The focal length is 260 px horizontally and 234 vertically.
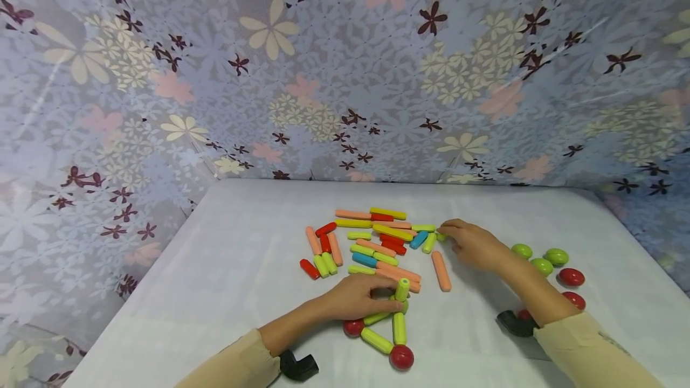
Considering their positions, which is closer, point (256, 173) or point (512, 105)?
point (512, 105)

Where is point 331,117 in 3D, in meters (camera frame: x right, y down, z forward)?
(-0.012, -0.171, 0.531)

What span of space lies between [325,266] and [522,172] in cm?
50.1

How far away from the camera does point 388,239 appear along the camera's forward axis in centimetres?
56.3

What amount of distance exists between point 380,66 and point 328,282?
0.434 meters

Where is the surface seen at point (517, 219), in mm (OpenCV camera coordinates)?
(415, 67, 598)

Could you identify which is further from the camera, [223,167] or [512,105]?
[223,167]

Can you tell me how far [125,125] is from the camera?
1.562 feet

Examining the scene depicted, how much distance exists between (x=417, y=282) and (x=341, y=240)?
0.179 meters

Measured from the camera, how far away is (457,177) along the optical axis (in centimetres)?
65.6

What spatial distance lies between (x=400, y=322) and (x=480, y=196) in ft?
1.381

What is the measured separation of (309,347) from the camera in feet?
1.361

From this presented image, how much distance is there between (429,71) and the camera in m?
0.406

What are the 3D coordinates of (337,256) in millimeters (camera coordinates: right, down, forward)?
(2, 146, 540)

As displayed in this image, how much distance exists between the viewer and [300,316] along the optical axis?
0.390m

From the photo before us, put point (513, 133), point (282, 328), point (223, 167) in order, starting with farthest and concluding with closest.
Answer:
point (223, 167) → point (513, 133) → point (282, 328)

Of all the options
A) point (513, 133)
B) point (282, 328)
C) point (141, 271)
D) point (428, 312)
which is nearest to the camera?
point (282, 328)

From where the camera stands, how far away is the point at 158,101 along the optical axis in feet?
1.825

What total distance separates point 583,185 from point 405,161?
456 mm

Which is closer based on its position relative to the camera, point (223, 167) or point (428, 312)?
point (428, 312)

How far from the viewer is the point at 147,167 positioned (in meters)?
0.535

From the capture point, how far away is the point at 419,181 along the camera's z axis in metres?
0.714

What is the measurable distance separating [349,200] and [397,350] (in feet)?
1.279
